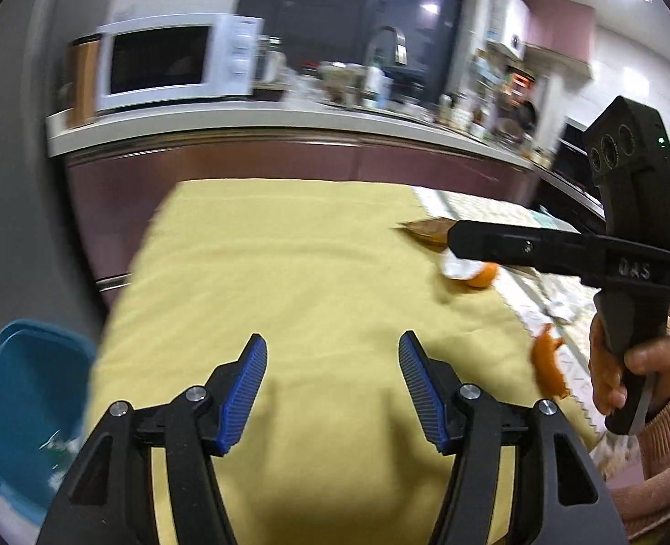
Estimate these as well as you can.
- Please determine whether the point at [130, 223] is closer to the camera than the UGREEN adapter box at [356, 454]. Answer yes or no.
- I'd need a view that shows the UGREEN adapter box, and this one doesn't.
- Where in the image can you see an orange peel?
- [482, 277]
